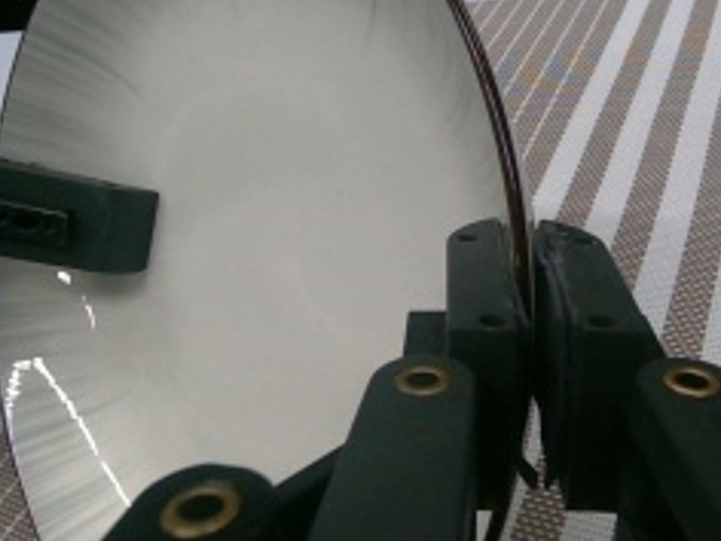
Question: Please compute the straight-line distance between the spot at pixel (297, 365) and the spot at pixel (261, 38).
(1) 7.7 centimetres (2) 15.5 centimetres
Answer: (1)

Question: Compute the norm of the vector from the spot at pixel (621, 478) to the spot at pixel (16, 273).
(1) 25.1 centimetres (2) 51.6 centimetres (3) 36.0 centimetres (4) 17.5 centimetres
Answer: (4)

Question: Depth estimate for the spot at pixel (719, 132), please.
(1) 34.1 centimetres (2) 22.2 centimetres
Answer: (2)

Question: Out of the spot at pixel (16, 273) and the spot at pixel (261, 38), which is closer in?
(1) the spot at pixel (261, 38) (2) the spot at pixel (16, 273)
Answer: (1)

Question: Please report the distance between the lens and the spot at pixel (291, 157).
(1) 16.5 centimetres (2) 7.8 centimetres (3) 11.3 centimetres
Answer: (1)

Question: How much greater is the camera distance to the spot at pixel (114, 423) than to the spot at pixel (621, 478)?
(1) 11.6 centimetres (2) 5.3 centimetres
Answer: (1)

